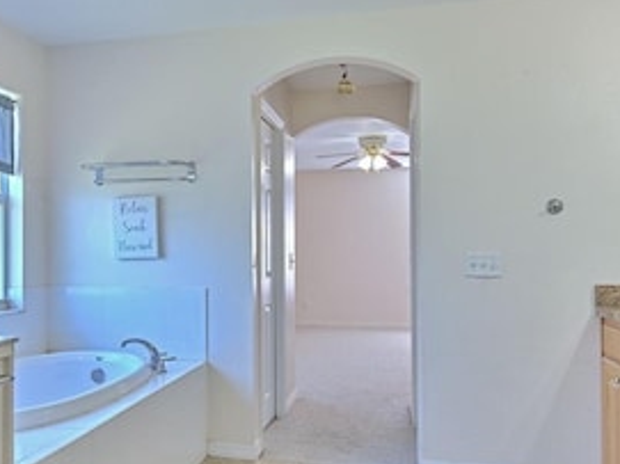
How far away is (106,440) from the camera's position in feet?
6.89

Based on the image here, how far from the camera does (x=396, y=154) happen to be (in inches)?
305

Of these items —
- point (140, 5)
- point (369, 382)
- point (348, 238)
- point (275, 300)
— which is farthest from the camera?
point (348, 238)

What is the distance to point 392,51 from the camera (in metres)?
3.21

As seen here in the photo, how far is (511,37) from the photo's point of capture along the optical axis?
316 cm

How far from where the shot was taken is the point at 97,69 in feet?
11.2

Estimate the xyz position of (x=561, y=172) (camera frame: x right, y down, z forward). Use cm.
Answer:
(118, -28, 311)

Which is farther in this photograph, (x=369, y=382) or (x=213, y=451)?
(x=369, y=382)

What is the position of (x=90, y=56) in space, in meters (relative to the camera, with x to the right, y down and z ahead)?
(-1.32, -1.04, 3.41)

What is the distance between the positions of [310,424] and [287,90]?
2.37m

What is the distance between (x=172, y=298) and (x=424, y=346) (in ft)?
4.54

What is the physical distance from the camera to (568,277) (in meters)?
3.09

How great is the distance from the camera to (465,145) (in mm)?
3171

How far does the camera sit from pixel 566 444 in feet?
10.1

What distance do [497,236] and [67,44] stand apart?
2630mm

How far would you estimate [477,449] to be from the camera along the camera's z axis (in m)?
3.12

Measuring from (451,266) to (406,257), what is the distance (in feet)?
19.6

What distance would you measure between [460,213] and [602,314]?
2.57 ft

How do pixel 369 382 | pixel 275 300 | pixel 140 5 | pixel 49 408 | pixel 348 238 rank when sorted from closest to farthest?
pixel 49 408 → pixel 140 5 → pixel 275 300 → pixel 369 382 → pixel 348 238

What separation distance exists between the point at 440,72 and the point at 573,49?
602 millimetres

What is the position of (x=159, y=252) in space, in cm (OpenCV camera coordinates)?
(-88, 12, 331)

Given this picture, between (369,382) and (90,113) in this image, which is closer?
(90,113)
